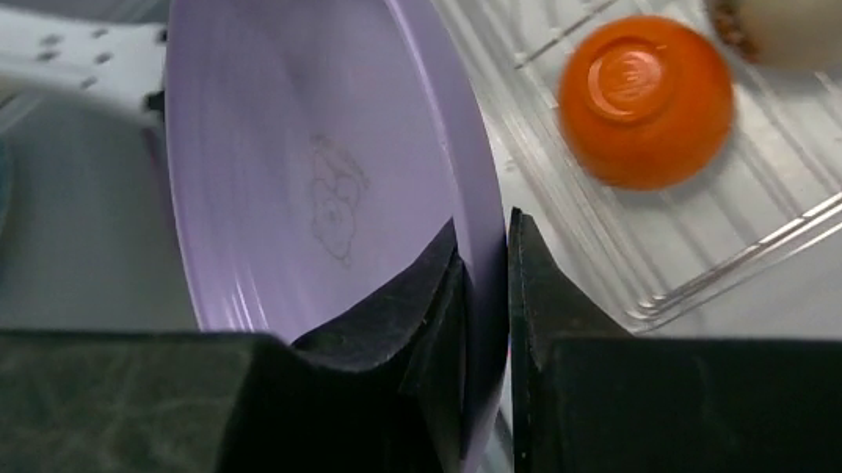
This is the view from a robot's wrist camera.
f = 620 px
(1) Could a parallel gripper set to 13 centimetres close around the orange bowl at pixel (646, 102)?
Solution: yep
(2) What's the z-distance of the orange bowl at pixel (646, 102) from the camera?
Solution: 35.3 centimetres
